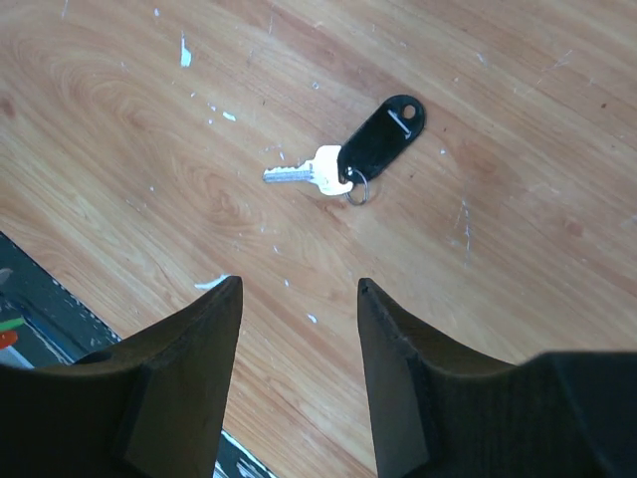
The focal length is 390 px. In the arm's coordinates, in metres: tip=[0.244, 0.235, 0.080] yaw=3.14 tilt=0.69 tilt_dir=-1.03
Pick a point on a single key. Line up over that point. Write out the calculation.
Single key: at (304, 174)
Where the gripper would land: (351, 240)
Gap right in the picture ~ -0.026 m
Gap up in the picture ~ 0.033 m
Picture right, in the arm's axes = (cos(yaw), sin(yaw)) = (cos(3.14), sin(3.14)) = (-1.000, 0.002)
Picture up, in the arm's axes = (-sin(yaw), cos(yaw)) = (-0.002, -1.000)
Move = gap right * picture right + gap up * picture up = -0.026 * (-1.000, 0.002) + 0.033 * (-0.002, -1.000) = (0.026, -0.033) m
Goal = tip + move = (0.244, 0.235) + (0.026, -0.033) = (0.270, 0.202) m
Length of the move = sqrt(0.026**2 + (-0.033)**2) = 0.042 m
Lined up to begin with (within 0.02 m)? 0.042 >= 0.02, so no
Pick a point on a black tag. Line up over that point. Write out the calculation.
Black tag: at (383, 132)
Where the gripper would land: (351, 240)
Gap right in the picture ~ 0.016 m
Gap up in the picture ~ 0.055 m
Picture right, in the arm's axes = (cos(yaw), sin(yaw)) = (cos(3.14), sin(3.14)) = (-1.000, 0.002)
Picture up, in the arm's axes = (-sin(yaw), cos(yaw)) = (-0.002, -1.000)
Move = gap right * picture right + gap up * picture up = 0.016 * (-1.000, 0.002) + 0.055 * (-0.002, -1.000) = (-0.016, -0.055) m
Goal = tip + move = (0.244, 0.235) + (-0.016, -0.055) = (0.228, 0.180) m
Length of the move = sqrt((-0.016)**2 + (-0.055)**2) = 0.057 m
Lined up to begin with (within 0.02 m)? 0.057 >= 0.02, so no
